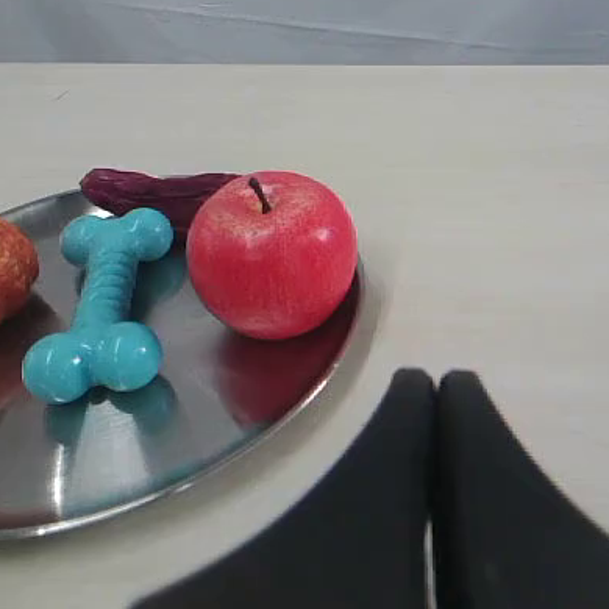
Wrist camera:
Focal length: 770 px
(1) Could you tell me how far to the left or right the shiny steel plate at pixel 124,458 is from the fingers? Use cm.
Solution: 12.5 left
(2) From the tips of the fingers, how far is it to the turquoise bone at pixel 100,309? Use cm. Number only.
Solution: 30.2
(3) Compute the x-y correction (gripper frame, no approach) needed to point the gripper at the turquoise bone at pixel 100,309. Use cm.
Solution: 15.4 left, then 9.3 down
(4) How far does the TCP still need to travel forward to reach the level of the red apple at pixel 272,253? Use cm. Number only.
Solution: 22.5
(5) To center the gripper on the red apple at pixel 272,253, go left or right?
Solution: left
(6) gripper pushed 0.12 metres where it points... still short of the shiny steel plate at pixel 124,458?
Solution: Yes
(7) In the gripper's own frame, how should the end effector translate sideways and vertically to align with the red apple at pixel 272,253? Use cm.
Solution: 6.5 left, then 5.7 down
